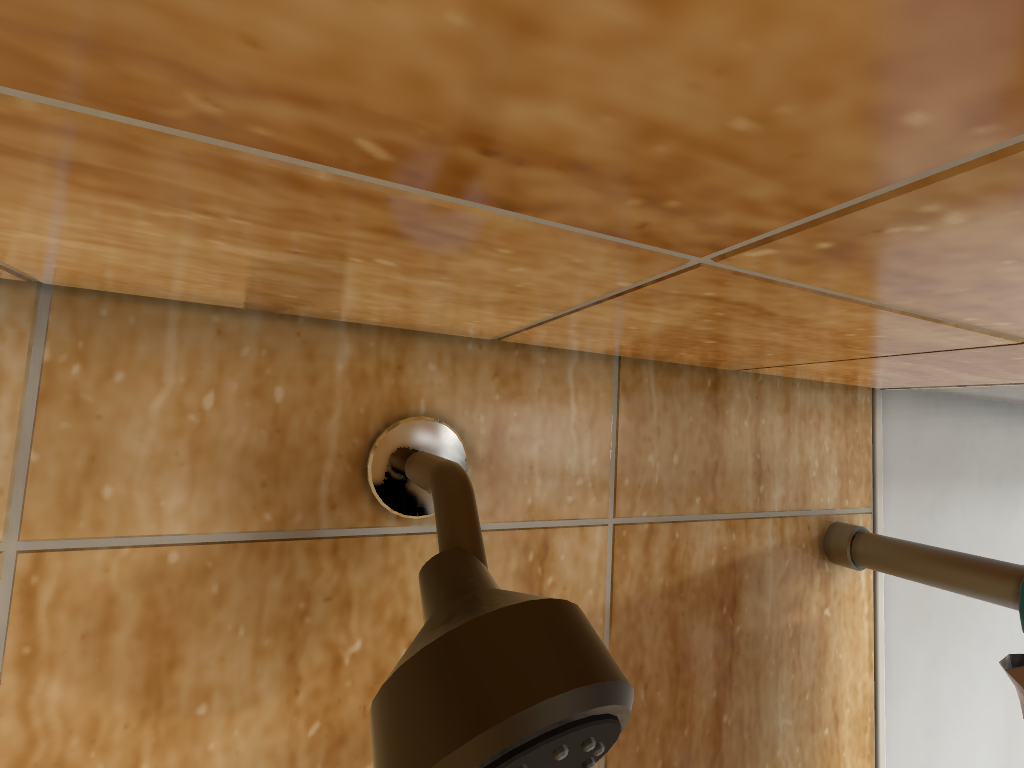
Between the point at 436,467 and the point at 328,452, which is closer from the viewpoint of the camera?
the point at 436,467

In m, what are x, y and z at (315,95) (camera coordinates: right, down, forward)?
(-0.030, -0.045, 0.073)

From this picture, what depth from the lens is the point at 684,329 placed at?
22.7cm

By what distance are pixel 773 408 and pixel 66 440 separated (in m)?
0.44

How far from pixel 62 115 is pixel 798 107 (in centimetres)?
12.1

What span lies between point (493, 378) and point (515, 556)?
108 millimetres

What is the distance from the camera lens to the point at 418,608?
0.26 meters

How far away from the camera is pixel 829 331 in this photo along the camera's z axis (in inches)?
8.47

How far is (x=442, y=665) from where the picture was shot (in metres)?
0.12

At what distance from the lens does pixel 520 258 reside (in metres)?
0.14

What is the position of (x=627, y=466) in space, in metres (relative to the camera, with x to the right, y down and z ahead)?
(0.079, 0.056, 0.322)

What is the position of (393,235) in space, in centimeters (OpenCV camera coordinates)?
(-3.2, -4.0, 12.8)

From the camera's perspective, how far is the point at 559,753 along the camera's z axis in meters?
0.12

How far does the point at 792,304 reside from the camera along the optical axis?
17.5 cm

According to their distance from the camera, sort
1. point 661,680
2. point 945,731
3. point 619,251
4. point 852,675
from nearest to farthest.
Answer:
point 619,251 → point 661,680 → point 852,675 → point 945,731

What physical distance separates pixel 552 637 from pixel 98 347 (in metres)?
0.23

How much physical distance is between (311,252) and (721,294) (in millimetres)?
137

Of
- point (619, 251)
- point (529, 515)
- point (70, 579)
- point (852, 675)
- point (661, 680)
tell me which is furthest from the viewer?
point (852, 675)

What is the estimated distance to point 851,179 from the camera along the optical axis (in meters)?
0.09

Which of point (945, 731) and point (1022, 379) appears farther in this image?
point (945, 731)

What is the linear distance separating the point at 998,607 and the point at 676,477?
19.29 inches

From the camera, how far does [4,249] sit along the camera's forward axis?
0.519ft

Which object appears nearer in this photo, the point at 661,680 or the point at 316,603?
the point at 316,603
